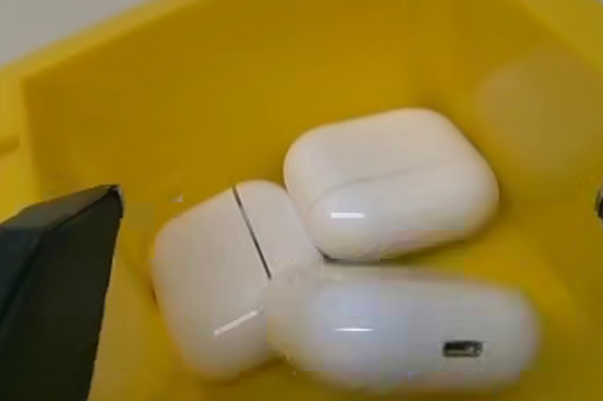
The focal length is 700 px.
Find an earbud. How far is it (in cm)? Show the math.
Location: (384, 331)
Opposite edges: (268, 323), (538, 339)
Size in pixels = sqrt((538 - 268)^2 + (339 - 323)^2) = 270 px
Physical size: about 5.6 cm
Distance = focal length * physical size / size in pixels = 700 * 5.6 / 270 = 14.5 cm
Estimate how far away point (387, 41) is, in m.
0.181
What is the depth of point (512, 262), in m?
0.166
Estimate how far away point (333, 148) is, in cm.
17.0
